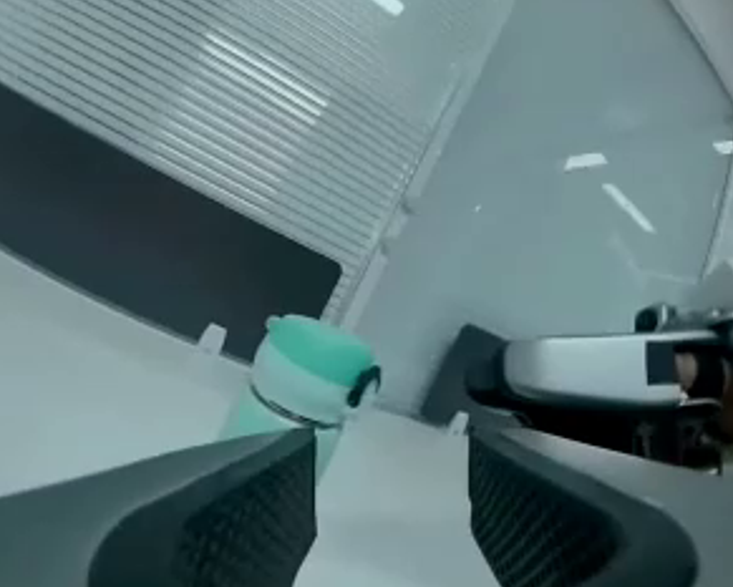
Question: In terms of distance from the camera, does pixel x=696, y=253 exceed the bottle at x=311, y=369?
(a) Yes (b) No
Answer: (a)

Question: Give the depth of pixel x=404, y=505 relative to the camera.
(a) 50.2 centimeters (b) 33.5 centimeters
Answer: (a)

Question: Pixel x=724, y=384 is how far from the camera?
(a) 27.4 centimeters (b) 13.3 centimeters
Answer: (b)

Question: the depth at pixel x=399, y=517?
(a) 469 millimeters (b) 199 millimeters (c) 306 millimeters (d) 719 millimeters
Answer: (a)

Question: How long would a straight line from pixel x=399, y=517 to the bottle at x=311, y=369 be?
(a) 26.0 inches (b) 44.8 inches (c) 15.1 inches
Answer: (c)

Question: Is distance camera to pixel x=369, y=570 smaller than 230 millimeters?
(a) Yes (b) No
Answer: (b)

